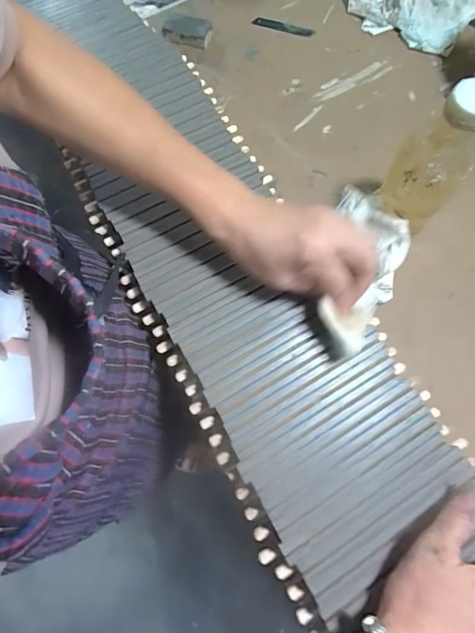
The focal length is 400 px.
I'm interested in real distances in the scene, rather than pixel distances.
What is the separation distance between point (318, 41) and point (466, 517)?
63.3 cm

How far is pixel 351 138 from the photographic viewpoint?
0.529 m

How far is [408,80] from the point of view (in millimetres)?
557

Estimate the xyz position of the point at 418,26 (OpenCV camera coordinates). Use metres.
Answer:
(0.281, -0.452, 0.570)

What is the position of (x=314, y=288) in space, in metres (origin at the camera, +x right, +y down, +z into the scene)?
(0.065, -0.026, 0.335)

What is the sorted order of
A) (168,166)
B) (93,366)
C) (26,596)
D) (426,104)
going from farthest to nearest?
1. (26,596)
2. (426,104)
3. (168,166)
4. (93,366)

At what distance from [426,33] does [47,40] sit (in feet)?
1.929

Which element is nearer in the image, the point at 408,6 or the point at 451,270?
the point at 451,270

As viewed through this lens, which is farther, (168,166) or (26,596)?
(26,596)

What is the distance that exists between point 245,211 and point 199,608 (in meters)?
1.235

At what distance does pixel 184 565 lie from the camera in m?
1.260

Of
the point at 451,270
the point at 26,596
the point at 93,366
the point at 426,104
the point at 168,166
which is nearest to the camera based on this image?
the point at 93,366

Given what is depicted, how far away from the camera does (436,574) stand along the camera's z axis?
0.895 feet

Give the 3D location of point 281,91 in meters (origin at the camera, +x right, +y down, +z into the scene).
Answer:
(0.066, -0.334, 0.553)

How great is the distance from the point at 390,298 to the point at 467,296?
0.087 metres

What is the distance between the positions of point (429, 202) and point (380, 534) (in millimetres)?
301

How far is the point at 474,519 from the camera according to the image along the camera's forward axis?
290 mm

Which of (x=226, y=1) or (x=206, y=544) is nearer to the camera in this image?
(x=226, y=1)

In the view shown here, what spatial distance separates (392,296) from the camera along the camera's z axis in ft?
1.577

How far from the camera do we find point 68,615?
119.1 cm

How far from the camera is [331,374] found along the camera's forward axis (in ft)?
1.122

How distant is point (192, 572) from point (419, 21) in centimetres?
142.6

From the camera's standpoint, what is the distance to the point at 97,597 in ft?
4.009
